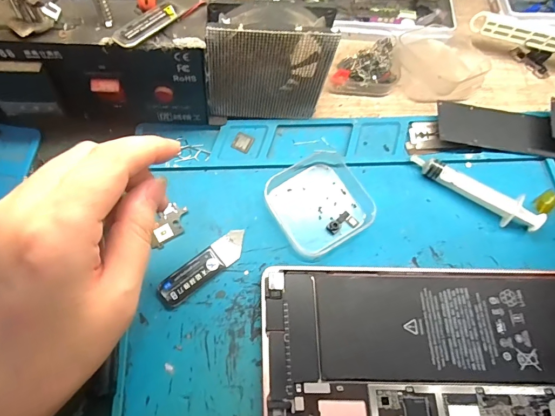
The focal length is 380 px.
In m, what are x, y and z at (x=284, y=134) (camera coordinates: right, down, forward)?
(0.004, -0.058, 0.294)

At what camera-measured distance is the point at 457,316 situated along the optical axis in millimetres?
251

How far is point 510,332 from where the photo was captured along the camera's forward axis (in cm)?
25.1

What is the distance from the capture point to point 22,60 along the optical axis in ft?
0.691

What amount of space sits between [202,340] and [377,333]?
0.358 ft

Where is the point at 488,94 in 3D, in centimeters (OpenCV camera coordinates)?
(17.3, -9.5, 33.3)

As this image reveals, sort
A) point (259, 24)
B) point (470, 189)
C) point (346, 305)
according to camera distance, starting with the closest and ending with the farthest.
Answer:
1. point (259, 24)
2. point (346, 305)
3. point (470, 189)

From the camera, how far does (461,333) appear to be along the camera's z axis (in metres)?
0.247

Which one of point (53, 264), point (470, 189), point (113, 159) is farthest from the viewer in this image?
point (470, 189)

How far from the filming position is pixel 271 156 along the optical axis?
0.928 ft

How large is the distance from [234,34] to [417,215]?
0.574ft

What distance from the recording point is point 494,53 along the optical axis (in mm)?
354

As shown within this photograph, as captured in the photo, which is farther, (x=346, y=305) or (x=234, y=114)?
(x=234, y=114)

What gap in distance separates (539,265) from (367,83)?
0.578ft

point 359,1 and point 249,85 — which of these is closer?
point 249,85

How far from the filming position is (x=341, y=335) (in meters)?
0.240

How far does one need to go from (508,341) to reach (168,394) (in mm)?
209

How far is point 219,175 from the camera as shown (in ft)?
0.897

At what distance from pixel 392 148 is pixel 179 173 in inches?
6.38

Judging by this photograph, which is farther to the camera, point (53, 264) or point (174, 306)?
point (174, 306)

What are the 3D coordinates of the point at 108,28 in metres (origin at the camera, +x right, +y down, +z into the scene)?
(-0.100, -0.105, 0.209)

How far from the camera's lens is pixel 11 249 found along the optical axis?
0.122 meters

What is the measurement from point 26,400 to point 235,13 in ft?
0.741
